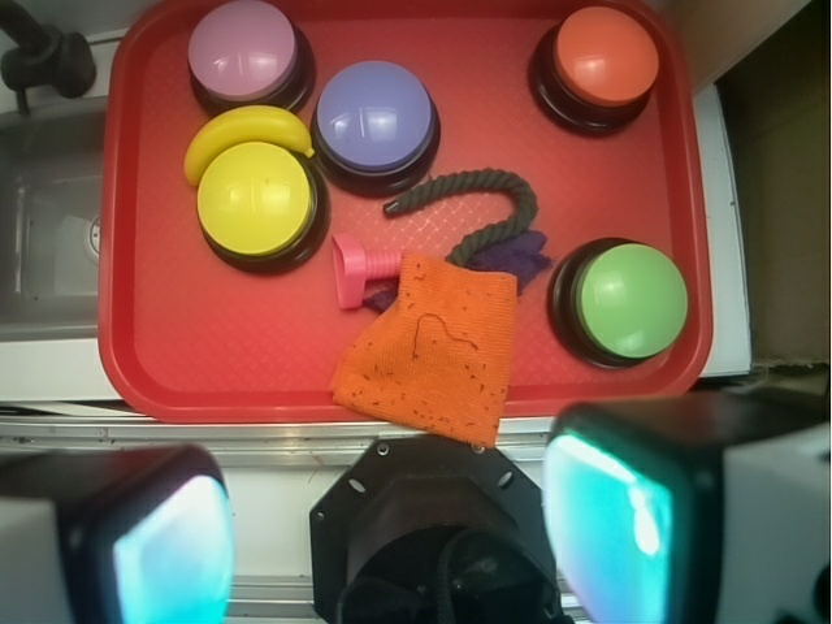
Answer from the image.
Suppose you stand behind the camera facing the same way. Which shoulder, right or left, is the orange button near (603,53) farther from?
left
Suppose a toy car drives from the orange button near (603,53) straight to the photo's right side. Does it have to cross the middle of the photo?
no
